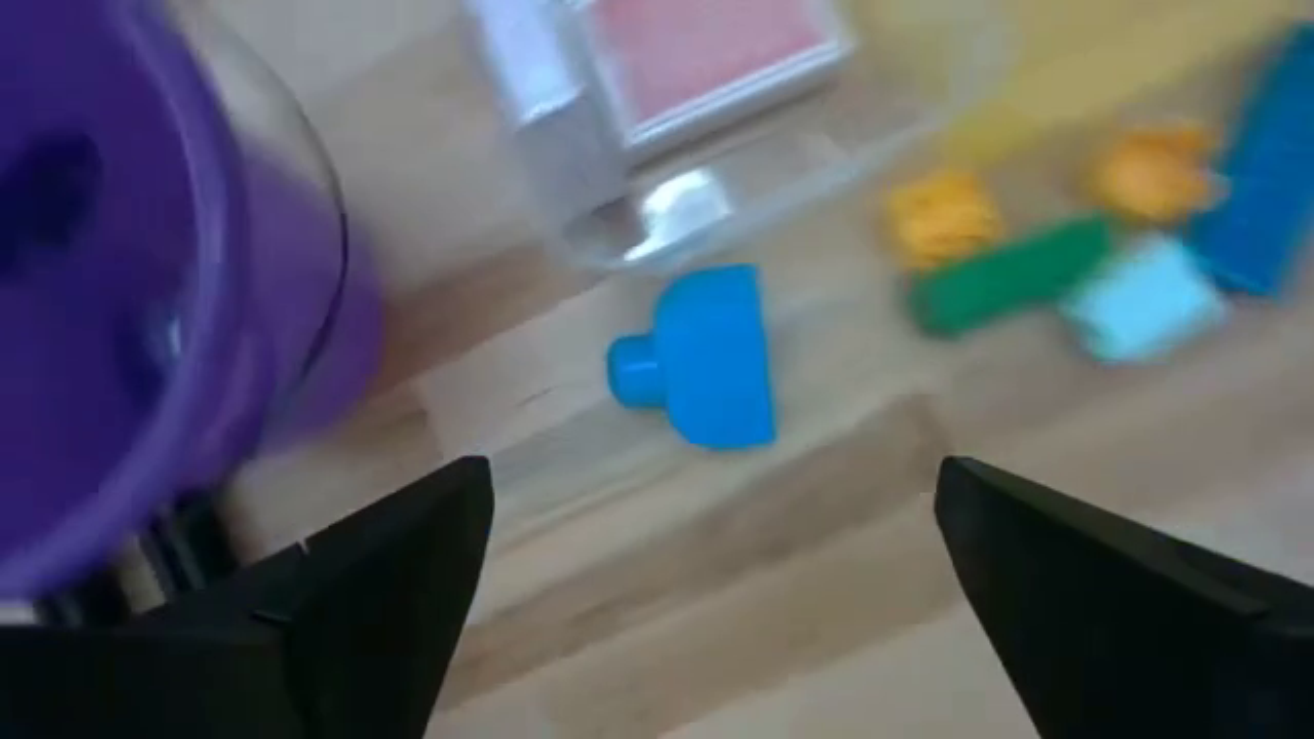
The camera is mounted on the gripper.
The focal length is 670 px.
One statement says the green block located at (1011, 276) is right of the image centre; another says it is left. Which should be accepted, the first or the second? the first
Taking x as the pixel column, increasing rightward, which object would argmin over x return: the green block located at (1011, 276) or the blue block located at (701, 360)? the blue block
